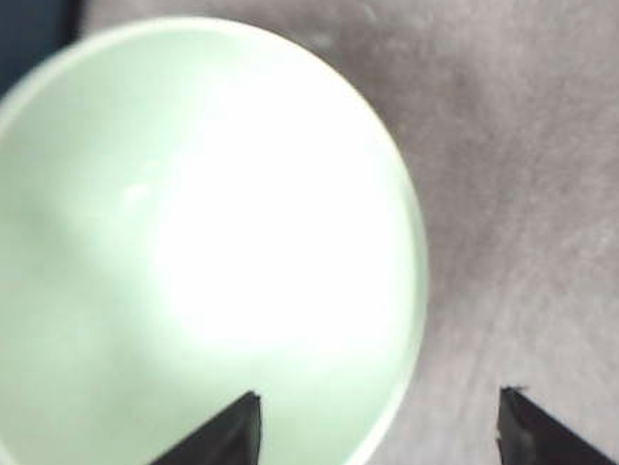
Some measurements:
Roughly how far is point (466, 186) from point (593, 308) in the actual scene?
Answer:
54 millimetres
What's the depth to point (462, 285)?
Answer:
201 millimetres
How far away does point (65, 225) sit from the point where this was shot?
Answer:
217 millimetres
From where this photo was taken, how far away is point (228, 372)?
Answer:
223 millimetres
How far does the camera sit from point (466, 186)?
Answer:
203 millimetres
